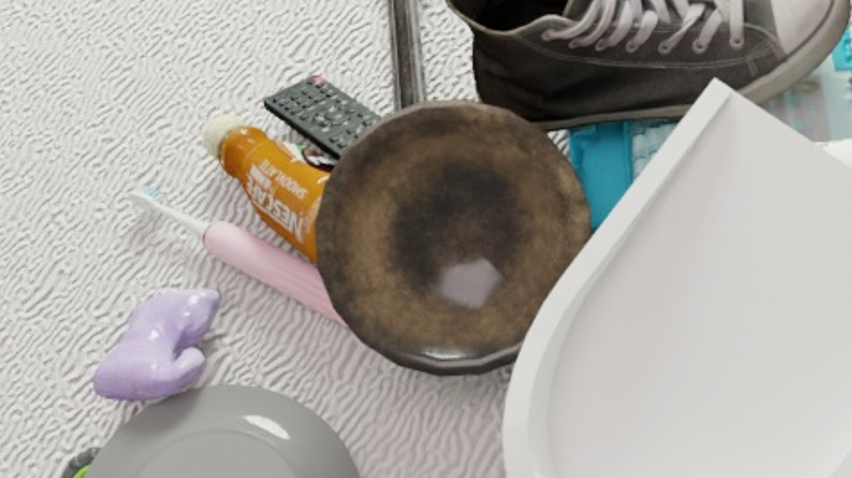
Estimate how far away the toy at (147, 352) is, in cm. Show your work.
Edges: (204, 288), (129, 402)
Actual size ≈ 8.7 cm
Size in pixels = √((204 − 129)² + (402 − 288)²) = 136 px
Focal length ≈ 1650 px
Distance = focal length × actual size / size in pixels = 1650 × 8.7 / 136 = 105.6 cm
